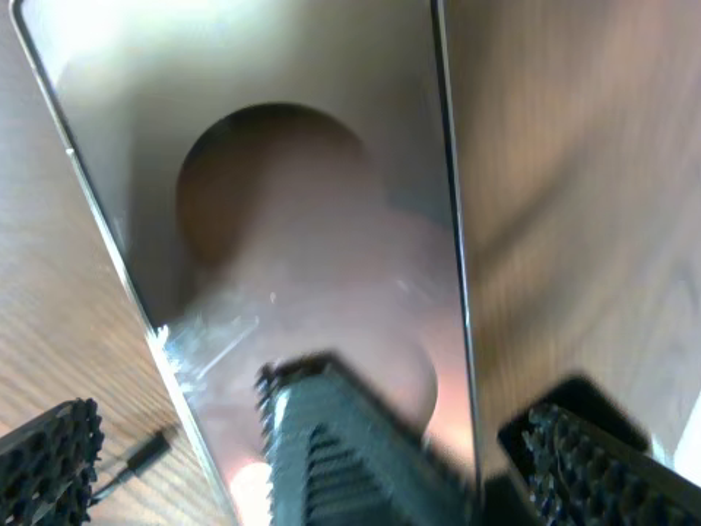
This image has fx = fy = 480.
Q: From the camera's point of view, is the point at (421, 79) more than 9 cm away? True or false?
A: True.
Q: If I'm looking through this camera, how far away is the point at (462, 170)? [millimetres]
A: It's 233 mm away.
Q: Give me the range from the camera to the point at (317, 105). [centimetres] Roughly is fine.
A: The camera is 18 cm from the point at (317, 105).
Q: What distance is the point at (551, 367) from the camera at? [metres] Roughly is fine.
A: Roughly 0.40 m.
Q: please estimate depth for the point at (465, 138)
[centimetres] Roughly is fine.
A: That's 22 cm.
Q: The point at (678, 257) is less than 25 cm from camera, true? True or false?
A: False.
